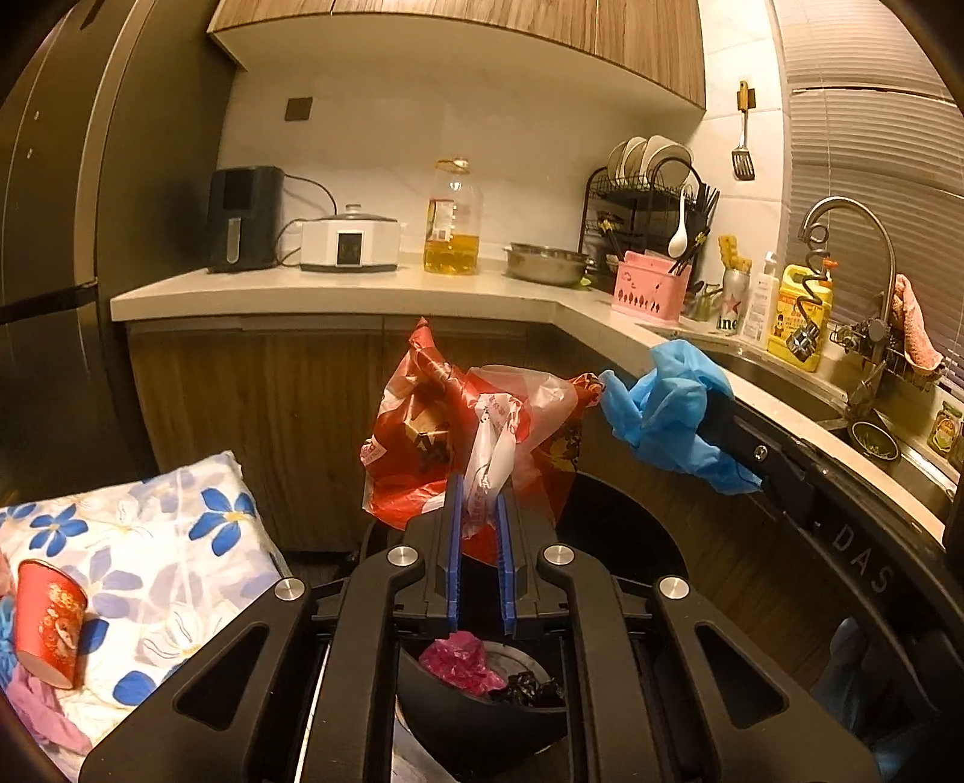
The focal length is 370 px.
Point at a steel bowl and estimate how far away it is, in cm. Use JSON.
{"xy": [546, 262], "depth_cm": 102.5}
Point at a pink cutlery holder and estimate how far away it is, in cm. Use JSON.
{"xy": [651, 283], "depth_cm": 68.0}
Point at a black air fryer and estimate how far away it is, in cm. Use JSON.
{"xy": [244, 217], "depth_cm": 76.2}
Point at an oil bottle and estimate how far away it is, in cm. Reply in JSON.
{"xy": [452, 223], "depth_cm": 93.8}
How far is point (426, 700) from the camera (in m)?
0.16
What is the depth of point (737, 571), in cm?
30.4
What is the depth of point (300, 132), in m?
0.88
